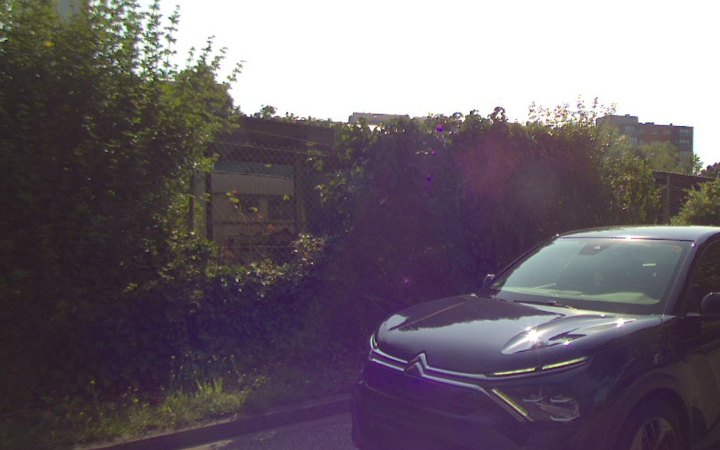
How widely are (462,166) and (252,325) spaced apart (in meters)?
2.93

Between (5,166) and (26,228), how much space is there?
0.49 m

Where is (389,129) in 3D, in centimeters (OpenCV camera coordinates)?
(33, -98, 712)

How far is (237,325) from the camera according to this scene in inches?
243

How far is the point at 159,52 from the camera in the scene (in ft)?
20.6

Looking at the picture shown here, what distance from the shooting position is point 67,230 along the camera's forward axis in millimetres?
5330

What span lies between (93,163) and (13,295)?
111 cm

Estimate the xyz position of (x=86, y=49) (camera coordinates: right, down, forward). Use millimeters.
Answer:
(-2141, -1339, 5434)

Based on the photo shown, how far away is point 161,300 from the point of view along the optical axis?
5.75 m

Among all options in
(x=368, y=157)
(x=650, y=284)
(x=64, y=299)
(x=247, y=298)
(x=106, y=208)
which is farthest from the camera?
(x=368, y=157)

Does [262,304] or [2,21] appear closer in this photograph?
[2,21]

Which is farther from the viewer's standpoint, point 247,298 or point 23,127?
point 247,298

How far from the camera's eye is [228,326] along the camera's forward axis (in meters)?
6.16

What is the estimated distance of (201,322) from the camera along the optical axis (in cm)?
599

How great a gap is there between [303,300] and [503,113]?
10.9 ft

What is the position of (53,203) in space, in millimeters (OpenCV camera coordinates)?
(-2309, -153, 5230)

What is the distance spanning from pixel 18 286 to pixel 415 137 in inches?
156

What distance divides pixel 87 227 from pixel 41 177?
0.51 meters

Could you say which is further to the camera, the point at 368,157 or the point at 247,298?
the point at 368,157

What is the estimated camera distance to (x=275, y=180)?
59.4 feet

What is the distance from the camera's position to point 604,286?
5.08 m

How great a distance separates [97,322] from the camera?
5.51 meters

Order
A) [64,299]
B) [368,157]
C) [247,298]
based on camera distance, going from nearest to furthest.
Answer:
[64,299] < [247,298] < [368,157]
